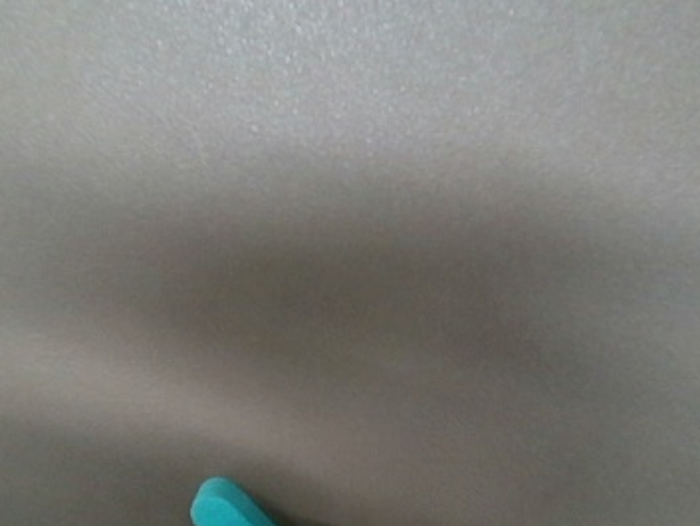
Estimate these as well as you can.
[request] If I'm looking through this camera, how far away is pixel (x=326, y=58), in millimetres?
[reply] 139 mm or so.
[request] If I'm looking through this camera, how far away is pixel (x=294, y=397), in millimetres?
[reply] 150 mm or so.
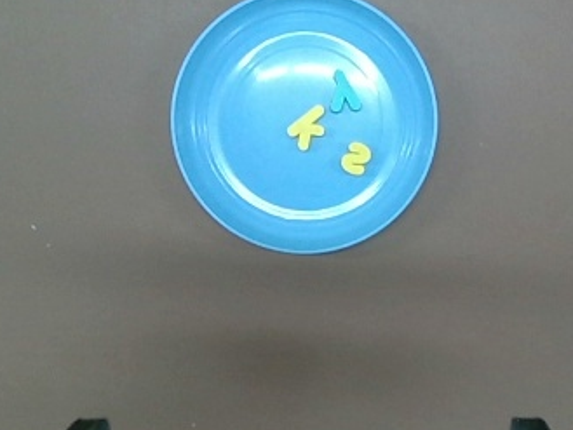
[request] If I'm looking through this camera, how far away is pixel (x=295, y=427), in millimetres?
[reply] 560 mm or so.
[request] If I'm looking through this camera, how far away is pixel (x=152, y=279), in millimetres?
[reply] 551 mm or so.
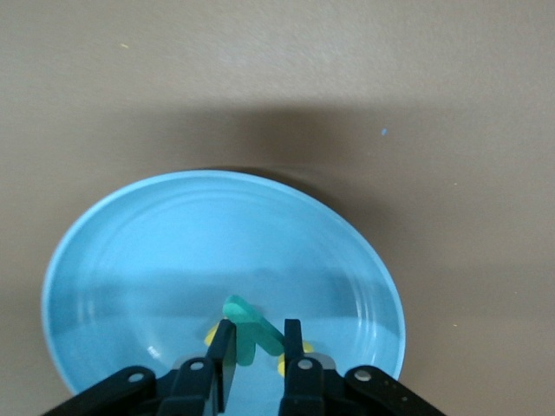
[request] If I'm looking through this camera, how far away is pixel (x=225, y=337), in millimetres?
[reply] 141 mm or so.
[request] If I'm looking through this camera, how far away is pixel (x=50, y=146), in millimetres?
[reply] 182 mm or so.
